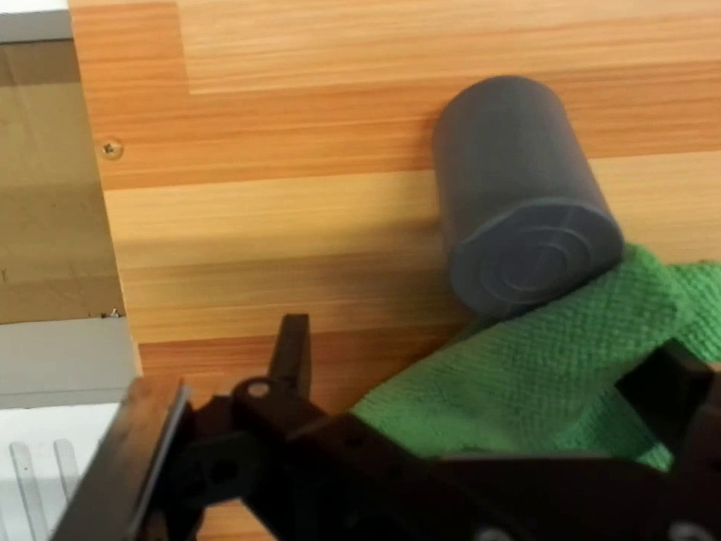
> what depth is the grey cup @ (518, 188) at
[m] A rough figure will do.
Approx. 0.14 metres.
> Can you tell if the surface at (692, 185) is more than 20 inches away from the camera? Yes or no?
No.
